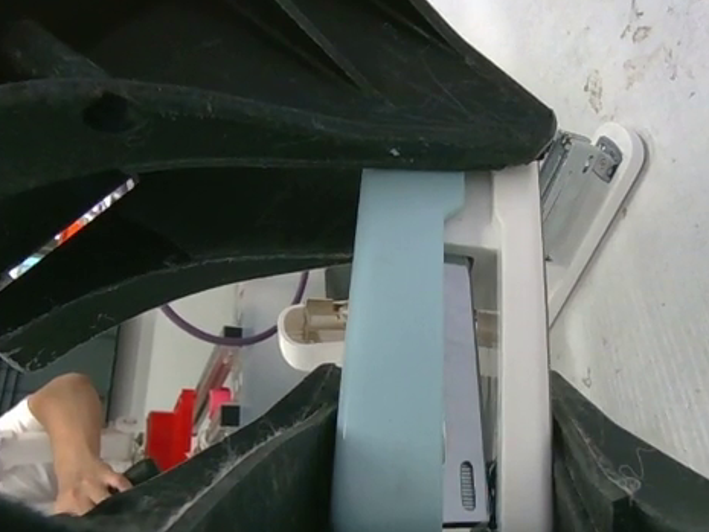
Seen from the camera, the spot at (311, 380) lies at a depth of 0.130 metres.
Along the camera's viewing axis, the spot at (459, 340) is 0.115 metres out.
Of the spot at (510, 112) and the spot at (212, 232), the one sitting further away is the spot at (212, 232).
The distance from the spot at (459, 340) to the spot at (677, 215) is 0.158 metres.
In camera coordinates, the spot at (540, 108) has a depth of 0.132 metres.
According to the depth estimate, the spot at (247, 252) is 0.161 metres from the camera.
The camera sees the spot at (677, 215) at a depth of 0.232 metres.
